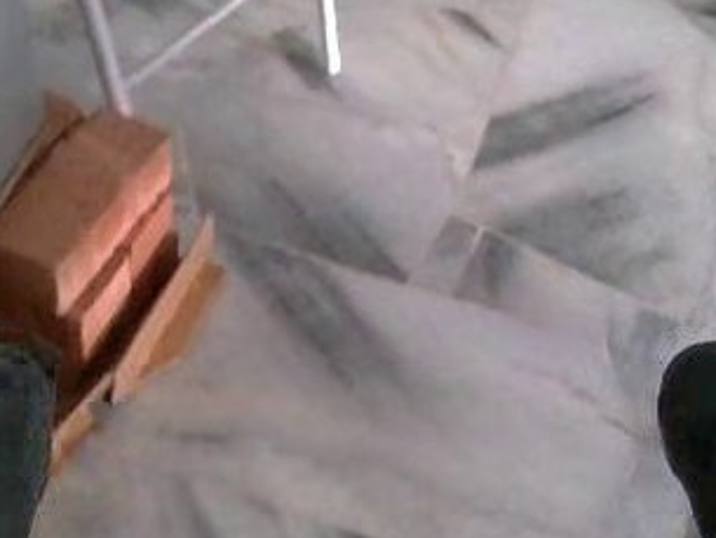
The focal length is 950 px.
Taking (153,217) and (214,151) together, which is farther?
(214,151)

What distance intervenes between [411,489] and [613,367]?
288 mm

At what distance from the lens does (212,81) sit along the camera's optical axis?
130.6cm

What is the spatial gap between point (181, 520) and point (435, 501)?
0.810ft

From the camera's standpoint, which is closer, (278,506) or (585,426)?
(278,506)

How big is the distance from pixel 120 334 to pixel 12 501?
0.887m

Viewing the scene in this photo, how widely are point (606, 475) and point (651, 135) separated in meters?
0.570

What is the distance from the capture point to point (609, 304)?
113.4 centimetres

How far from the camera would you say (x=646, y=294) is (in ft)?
3.789

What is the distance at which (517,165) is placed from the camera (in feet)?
4.193

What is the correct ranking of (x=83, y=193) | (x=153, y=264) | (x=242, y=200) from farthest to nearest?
(x=242, y=200), (x=153, y=264), (x=83, y=193)

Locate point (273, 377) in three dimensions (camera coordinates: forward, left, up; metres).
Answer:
(0.994, 0.090, -0.114)

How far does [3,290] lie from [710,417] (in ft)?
2.719

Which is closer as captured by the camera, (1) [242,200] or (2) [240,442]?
(2) [240,442]

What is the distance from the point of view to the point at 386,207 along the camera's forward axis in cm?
118.8

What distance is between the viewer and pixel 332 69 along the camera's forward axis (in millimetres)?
1348

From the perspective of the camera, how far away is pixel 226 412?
957 millimetres

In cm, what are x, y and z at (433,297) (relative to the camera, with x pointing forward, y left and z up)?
(110.2, -8.5, -3.3)

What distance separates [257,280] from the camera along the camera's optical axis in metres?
1.079

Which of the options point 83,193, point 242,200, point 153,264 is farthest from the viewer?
point 242,200

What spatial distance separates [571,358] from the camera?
1071mm

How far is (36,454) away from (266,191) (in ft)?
3.581

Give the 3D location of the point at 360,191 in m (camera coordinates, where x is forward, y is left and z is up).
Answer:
(1.201, -0.001, 0.096)
